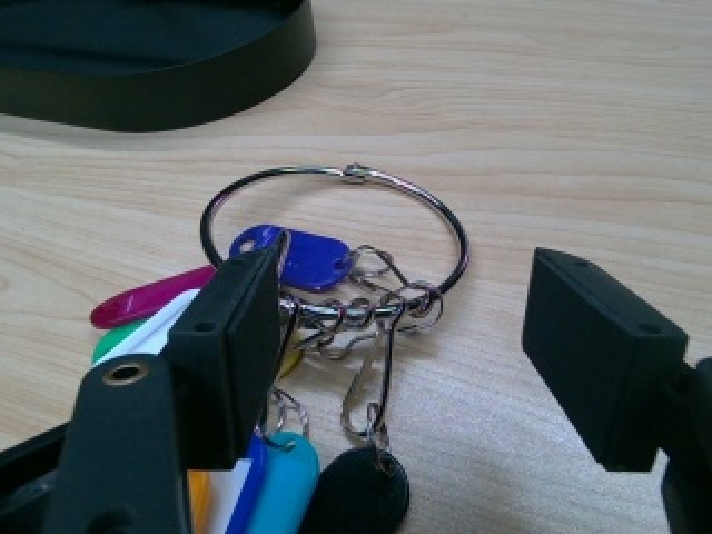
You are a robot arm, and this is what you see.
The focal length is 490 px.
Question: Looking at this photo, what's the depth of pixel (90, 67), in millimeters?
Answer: 286 millimeters.

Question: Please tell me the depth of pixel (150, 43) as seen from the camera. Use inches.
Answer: 11.8 inches.

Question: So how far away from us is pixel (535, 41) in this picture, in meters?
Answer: 0.263 meters.

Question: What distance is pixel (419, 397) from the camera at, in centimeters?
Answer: 13.4 centimeters.

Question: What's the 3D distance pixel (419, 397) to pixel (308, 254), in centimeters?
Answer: 6.0 centimeters.

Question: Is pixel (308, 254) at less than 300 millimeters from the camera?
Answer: Yes.

